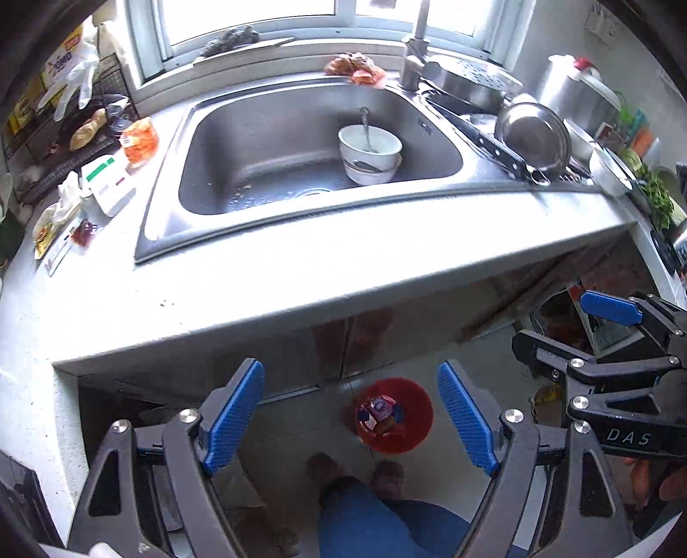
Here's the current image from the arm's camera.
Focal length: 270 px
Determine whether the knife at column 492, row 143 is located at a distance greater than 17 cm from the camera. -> yes
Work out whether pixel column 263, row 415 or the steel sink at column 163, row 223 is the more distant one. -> pixel column 263, row 415
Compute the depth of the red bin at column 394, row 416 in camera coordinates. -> It's roughly 72.5 cm from the lens.
